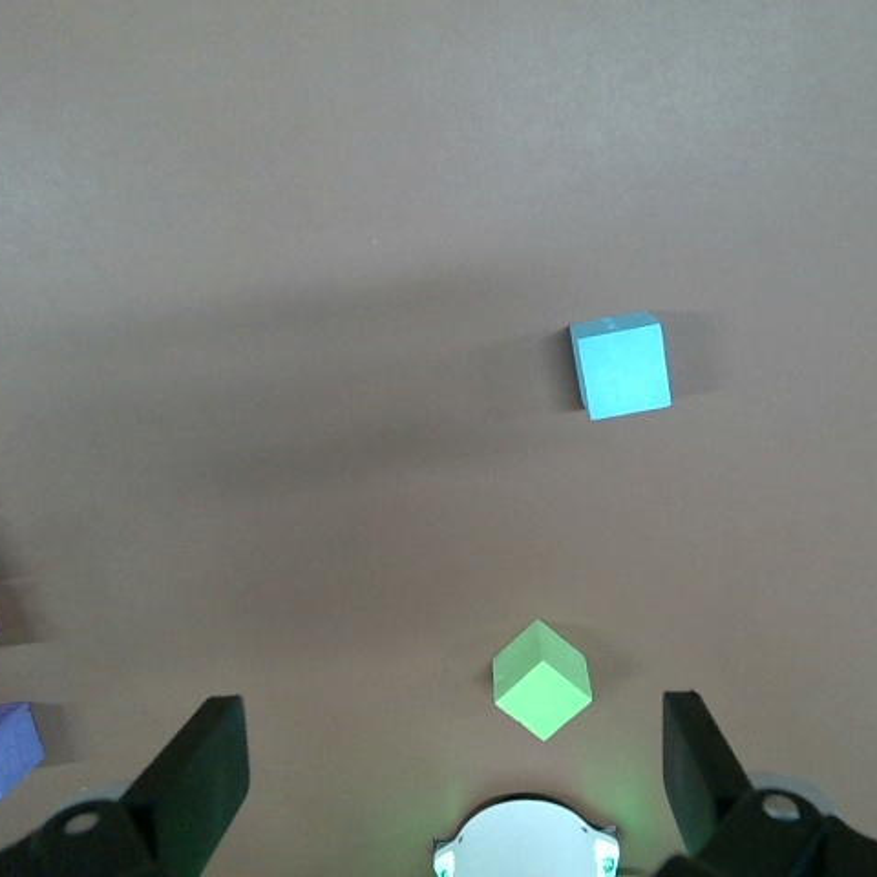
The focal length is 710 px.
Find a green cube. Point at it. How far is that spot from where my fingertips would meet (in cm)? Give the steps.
Where the fingertips would meet: at (456, 698), depth ~ 16.4 cm
Green cube: at (541, 671), depth ~ 58.1 cm
Ahead = object depth - fingertip depth = 58.1 - 16.4 = 41.7 cm
Right of the fingertips ~ 4.3 cm
Down from the fingertips ~ 13.0 cm
Straight-line distance = sqrt(ahead**2 + right**2 + down**2) = sqrt(41.7**2 + 4.3**2 + 13.0**2) = 43.9 cm
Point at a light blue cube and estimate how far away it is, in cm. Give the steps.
Position in the image: (618, 351)
Edge pixels: (577, 373), (663, 357)
Size in pixels = sqrt((663 - 577)**2 + (373 - 357)**2) = 87 px
Physical size ~ 6.1 cm
Depth = focal length * physical size / size in pixels = 710 * 6.1 / 87 = 49.8 cm
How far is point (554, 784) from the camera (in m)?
0.695
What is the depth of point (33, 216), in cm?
51.6
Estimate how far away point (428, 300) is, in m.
0.536
